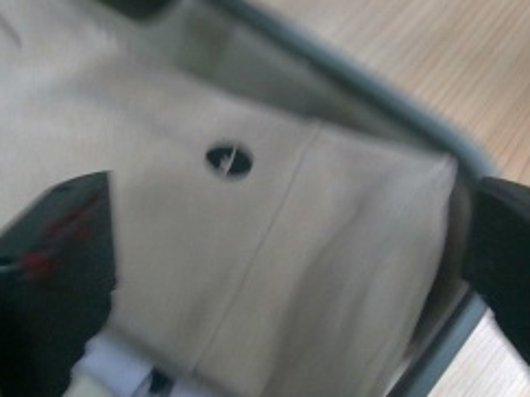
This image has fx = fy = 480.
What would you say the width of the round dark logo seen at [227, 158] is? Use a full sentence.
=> The span of the round dark logo seen at [227, 158] from edge to edge is 1.4 centimeters.
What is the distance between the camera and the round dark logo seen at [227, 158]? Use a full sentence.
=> The round dark logo seen at [227, 158] is at a depth of 14.8 centimeters.
